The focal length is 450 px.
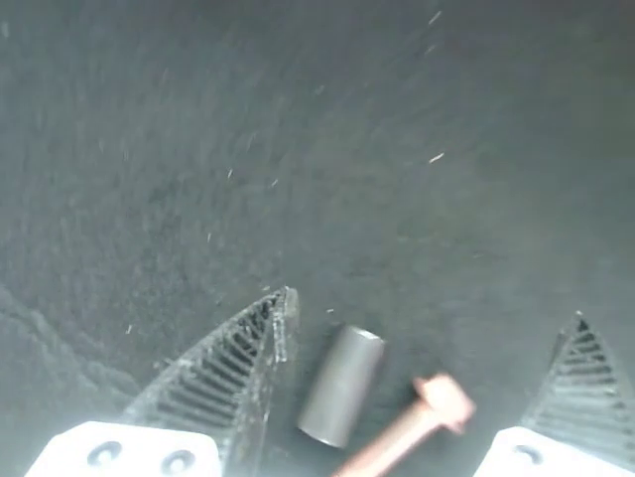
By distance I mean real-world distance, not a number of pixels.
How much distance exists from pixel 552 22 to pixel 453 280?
11.9cm

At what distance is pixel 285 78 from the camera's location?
0.673 ft

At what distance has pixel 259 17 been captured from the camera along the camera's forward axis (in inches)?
8.45

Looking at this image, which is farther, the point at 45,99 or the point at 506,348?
the point at 45,99

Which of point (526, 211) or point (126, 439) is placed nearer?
point (126, 439)

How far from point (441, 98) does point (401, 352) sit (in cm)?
10.6

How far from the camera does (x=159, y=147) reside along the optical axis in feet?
0.68

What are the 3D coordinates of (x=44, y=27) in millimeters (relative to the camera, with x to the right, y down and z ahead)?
(-134, -102, 225)

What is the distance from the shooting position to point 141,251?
19.5 cm

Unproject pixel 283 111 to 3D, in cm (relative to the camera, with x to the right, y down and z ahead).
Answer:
(-1.3, -5.4, 20.1)

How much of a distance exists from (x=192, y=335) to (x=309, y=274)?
53 mm

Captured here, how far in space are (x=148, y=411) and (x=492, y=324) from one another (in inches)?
4.76

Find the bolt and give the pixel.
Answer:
(418,422)

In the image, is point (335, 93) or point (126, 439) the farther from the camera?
point (335, 93)

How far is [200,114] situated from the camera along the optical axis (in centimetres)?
20.7

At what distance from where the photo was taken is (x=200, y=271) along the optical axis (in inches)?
7.42

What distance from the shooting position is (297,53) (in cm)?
20.7

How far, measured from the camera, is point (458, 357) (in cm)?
16.6
